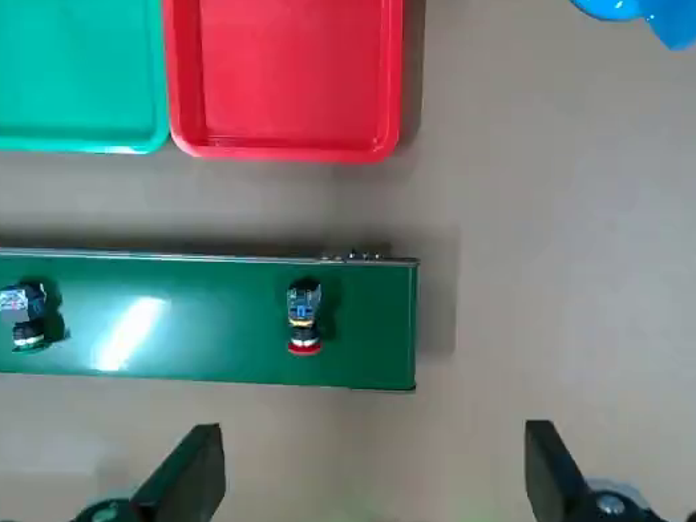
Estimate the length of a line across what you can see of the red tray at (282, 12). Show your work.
True span ≈ 25.8 cm
Edge pixels: (166, 43), (401, 43)
Span in pixels = 401 - 166 = 235 px
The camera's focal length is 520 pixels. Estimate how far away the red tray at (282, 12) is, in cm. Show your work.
Distance from the camera = focal length · true span / span in pixels = 520 · 25.8 / 235 = 57.1 cm
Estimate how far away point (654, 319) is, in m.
0.645
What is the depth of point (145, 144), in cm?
58.8
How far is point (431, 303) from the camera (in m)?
0.651
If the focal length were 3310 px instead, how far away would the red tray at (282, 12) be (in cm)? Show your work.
Distance from the camera = focal length · true span / span in pixels = 3310 · 25.8 / 235 = 363.4 cm
